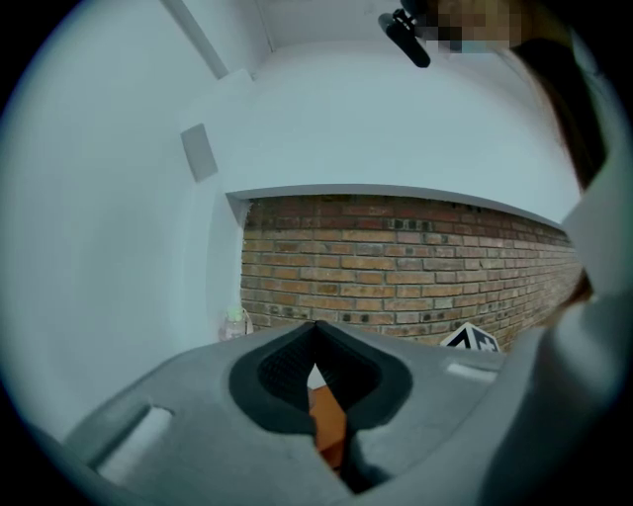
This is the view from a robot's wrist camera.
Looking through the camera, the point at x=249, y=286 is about 683 mm away.
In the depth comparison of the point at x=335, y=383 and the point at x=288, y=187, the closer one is the point at x=335, y=383.
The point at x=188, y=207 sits 525 mm from the camera.
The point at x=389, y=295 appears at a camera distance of 590 mm.
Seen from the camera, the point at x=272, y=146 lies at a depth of 563 mm.
